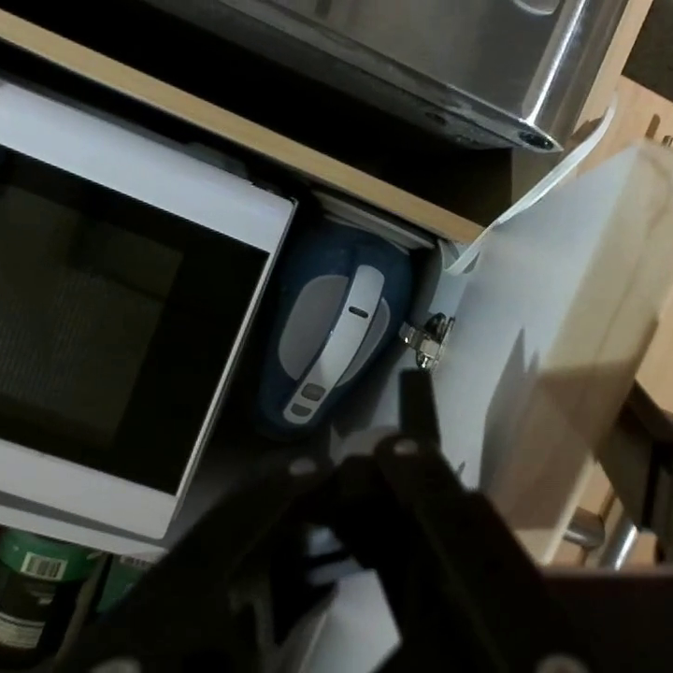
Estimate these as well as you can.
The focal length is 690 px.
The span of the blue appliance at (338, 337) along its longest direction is 20.9 centimetres.
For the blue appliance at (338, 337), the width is 9.7 centimetres.
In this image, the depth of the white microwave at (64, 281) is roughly 49.0 centimetres.
